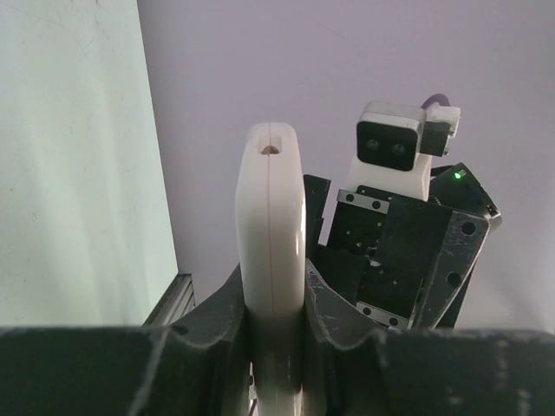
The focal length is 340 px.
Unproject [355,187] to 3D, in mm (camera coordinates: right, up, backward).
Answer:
(58, 18, -264)

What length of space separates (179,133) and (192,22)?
0.729 feet

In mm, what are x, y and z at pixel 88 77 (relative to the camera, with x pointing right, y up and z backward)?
(-240, 167, -420)

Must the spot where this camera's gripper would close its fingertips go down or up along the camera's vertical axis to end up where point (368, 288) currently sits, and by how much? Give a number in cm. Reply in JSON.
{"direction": "down", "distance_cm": 3.8}

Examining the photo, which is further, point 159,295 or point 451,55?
point 451,55

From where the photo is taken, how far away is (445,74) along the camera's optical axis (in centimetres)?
70.7

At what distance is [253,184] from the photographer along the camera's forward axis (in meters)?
0.09

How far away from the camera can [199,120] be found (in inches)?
28.50

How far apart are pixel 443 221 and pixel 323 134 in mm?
544

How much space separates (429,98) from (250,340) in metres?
0.74

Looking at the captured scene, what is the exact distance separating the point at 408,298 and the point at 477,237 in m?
0.06

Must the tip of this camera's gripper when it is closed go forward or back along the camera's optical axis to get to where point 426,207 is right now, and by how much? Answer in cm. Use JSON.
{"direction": "forward", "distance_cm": 7.5}

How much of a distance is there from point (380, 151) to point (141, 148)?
46.1cm

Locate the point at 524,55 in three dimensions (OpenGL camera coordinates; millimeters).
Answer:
(509, 324, -701)

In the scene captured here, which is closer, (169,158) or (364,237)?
(364,237)

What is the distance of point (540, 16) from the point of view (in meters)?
0.69

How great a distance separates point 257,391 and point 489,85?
81.9 centimetres

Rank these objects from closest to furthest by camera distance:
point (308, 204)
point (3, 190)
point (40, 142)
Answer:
point (308, 204)
point (3, 190)
point (40, 142)

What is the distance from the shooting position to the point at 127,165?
51.3cm

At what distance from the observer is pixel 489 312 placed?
33.03 inches

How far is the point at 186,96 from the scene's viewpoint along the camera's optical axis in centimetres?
71.2

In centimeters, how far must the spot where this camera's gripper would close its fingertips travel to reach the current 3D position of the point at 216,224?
64.5

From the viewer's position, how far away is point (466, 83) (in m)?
0.71

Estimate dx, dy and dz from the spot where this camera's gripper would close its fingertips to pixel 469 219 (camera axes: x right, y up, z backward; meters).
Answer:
(0.121, 0.012, -0.063)

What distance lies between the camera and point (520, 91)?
71.7cm

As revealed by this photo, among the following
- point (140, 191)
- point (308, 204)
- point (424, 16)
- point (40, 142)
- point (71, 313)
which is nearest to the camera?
point (308, 204)

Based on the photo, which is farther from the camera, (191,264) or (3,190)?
(191,264)
